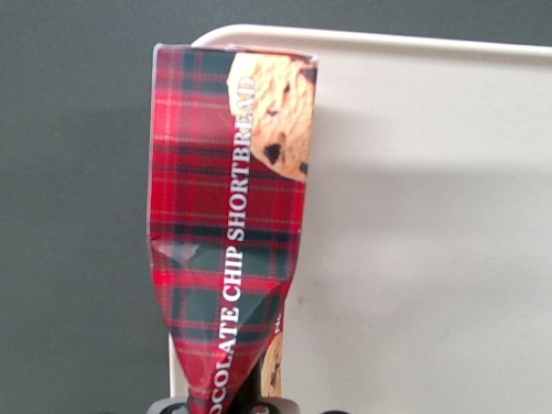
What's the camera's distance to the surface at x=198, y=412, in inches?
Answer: 4.0 inches
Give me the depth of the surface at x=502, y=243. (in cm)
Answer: 18.0 centimetres
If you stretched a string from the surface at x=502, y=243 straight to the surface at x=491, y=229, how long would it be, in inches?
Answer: 0.3 inches
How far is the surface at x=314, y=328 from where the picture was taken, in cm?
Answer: 19.3 centimetres
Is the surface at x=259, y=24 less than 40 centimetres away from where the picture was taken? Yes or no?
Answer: yes
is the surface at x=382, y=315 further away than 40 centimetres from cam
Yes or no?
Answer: no
